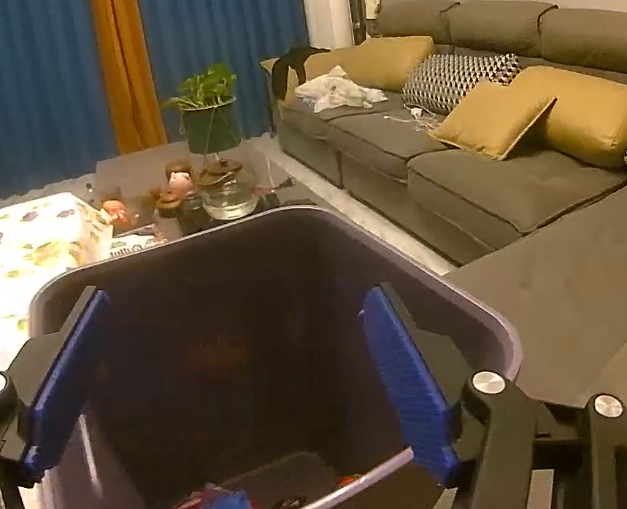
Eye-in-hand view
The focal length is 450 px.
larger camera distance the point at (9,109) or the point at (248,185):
the point at (9,109)
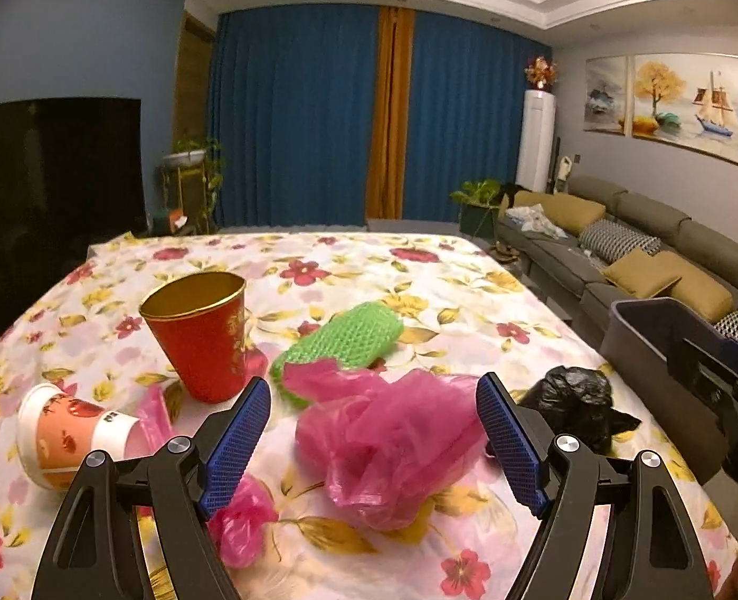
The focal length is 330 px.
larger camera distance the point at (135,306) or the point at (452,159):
the point at (452,159)
